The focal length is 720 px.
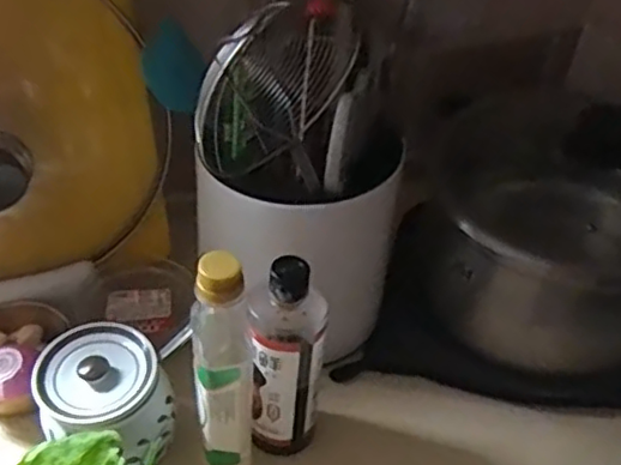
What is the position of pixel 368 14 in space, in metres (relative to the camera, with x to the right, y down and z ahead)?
(0.045, -0.177, 0.663)

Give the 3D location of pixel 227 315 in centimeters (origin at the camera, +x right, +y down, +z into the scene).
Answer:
(-6.5, 6.6, 55.6)

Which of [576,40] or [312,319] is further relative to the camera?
[576,40]

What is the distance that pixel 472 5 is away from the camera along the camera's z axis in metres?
0.88

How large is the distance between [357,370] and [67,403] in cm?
30.2

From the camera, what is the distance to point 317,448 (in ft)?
2.14

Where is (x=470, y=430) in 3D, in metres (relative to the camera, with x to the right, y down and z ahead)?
(0.151, 0.189, 0.678)

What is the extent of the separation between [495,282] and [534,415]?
140 mm

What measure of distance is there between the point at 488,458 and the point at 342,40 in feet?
1.24

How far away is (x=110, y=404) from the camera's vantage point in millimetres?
581

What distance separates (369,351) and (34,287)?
356 millimetres

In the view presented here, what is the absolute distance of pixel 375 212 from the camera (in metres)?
0.69

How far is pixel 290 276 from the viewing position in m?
0.54

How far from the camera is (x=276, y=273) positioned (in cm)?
53.6

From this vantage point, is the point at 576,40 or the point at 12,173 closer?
the point at 12,173

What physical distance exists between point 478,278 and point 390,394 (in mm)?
140

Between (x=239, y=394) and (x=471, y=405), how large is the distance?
10.75 inches

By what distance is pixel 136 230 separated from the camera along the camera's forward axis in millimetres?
747

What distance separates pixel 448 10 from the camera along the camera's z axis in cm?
88.2

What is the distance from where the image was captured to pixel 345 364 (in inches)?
28.94
